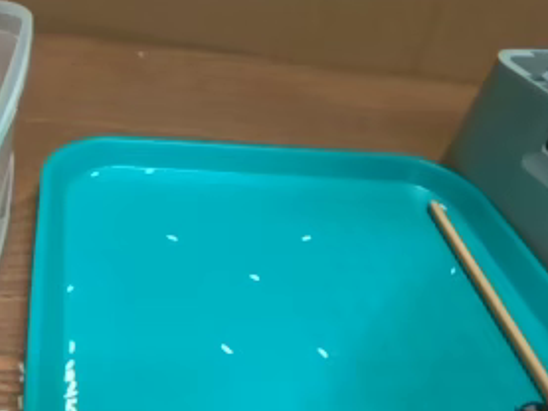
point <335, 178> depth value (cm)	47
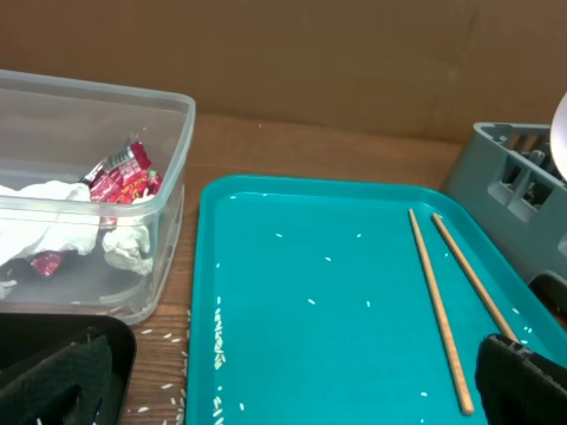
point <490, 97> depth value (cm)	61
